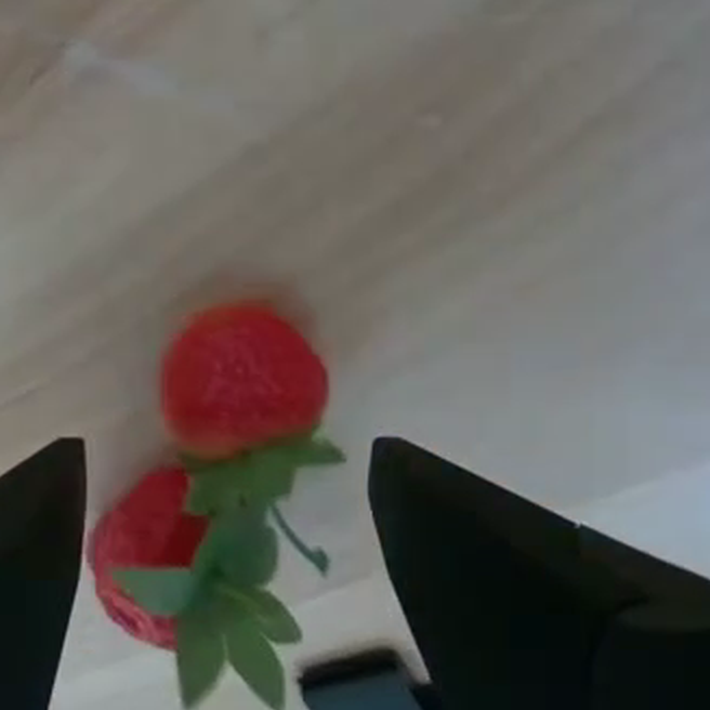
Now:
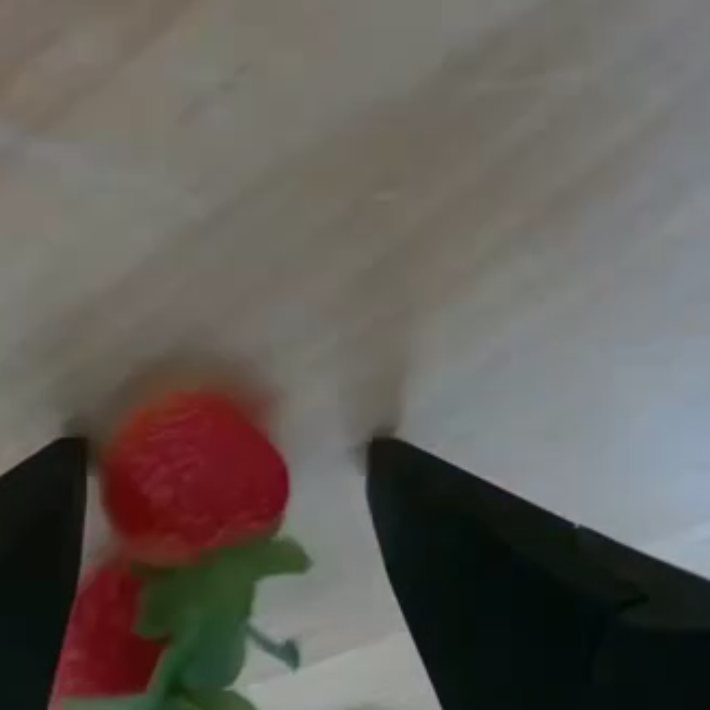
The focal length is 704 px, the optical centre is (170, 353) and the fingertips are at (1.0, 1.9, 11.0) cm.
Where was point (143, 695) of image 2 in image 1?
[187, 570]
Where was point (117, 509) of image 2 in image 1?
[168, 407]
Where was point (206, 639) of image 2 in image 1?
[244, 534]
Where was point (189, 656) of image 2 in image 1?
[228, 552]
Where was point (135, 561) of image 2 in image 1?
[184, 451]
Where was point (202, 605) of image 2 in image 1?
[243, 491]
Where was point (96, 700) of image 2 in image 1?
[143, 569]
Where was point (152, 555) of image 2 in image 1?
[200, 446]
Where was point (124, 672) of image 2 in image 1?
[171, 548]
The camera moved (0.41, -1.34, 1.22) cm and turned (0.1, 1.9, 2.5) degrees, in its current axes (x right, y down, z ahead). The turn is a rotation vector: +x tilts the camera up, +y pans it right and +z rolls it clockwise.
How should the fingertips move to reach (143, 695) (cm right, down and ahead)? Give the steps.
Match in image 1: (187, 570)
Lens distortion: small
With the camera's turn undone = (187, 570) rotated by (-0.1, -1.9, -2.5) degrees = (173, 571)
Parallax in y = 571 - 695 = -124 px
Pixels from centre = 571 - 353 = 218 px
Depth = (focal length · move down - pixels from centre · move ahead) / parallax = (704 · (-1.34) - 218 · 1.22) / (-124) = (-943.36 - 265.96) / (-124) = -1209.32 / (-124) = 9.8 cm
Right of the camera = (x - centre x) · depth / focal length = (143 - 170) · 9.8 / 704 = -0.4 cm
Down from the camera = (y - centre y) · depth / focal length = (695 - 353) · 9.8 / 704 = 4.8 cm
Offset = (right, down, depth) - fingertips = (-0.4, 4.8, 9.8) - (1.0, 1.9, 11.0) = (-1.4, 2.9, -1.2) cm
Would the fingertips close on that exact spot? no
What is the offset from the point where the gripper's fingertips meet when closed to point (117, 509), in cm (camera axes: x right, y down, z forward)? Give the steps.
Match in image 1: (168, 407)
Lens distortion: small
With the camera's turn undone = (168, 407) rotated by (-0.1, -1.9, -2.5) degrees = (147, 409)
Parallax in y = 409 - 509 = -100 px
Pixels from centre = 409 - 353 = 56 px
Depth = (focal length · move down - pixels from centre · move ahead) / parallax = (704 · (-1.34) - 56 · 1.22) / (-100) = (-943.36 - 68.32) / (-100) = -1011.68 / (-100) = 10.1 cm
Right of the camera = (x - centre x) · depth / focal length = (117 - 170) · 10.1 / 704 = -0.8 cm
Down from the camera = (y - centre y) · depth / focal length = (509 - 353) · 10.1 / 704 = 2.2 cm
Offset = (right, down, depth) - fingertips = (-0.8, 2.2, 10.1) - (1.0, 1.9, 11.0) = (-1.8, 0.3, -0.9) cm
Would the fingertips close on that exact spot? yes
